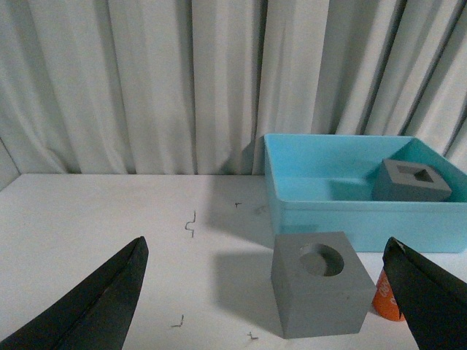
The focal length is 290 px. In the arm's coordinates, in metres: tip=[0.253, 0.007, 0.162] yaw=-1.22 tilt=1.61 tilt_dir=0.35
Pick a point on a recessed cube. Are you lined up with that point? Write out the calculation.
Recessed cube: at (317, 292)
Spot straight below the gripper: below the picture
Offset right in the picture ≈ 0.083 m
Offset up in the picture ≈ 0.124 m
Picture right, in the arm's axes = (cos(yaw), sin(yaw)) = (cos(-1.22), sin(-1.22)) = (0.344, -0.939)
Picture up, in the arm's axes = (-sin(yaw), cos(yaw)) = (0.939, 0.344)
Move = offset right · picture right + offset up · picture up = 0.083 · (0.344, -0.939) + 0.124 · (0.939, 0.344) = (0.145, -0.035) m
Goal = tip + move = (0.253, 0.007) + (0.145, -0.035) = (0.398, -0.028) m
Length of the move = √(0.145² + (-0.035)²) = 0.149 m
Lined up (within 0.02 m)? 0.149 ≥ 0.02, so no
